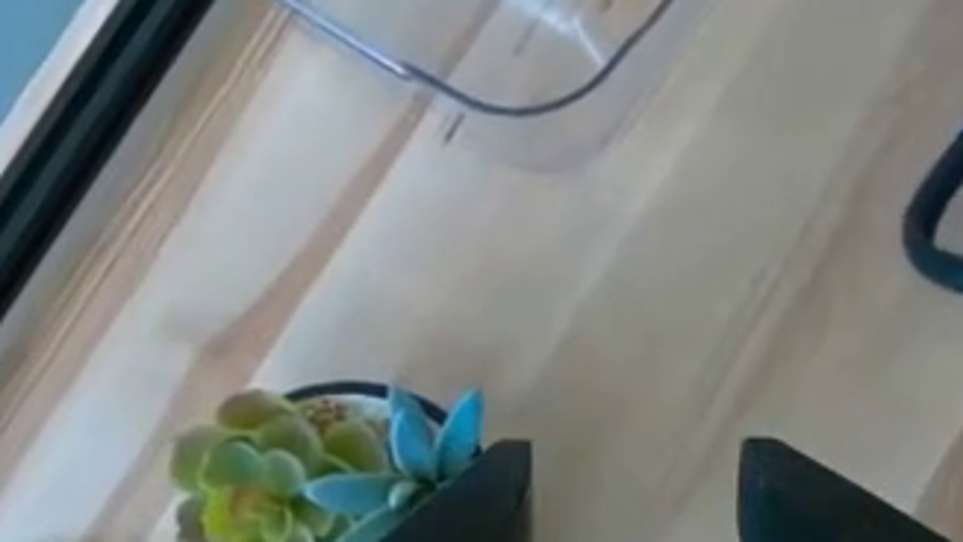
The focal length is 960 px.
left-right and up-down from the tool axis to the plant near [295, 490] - 8.4 centimeters left, 8.0 centimeters down
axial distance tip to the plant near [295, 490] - 13.8 centimeters
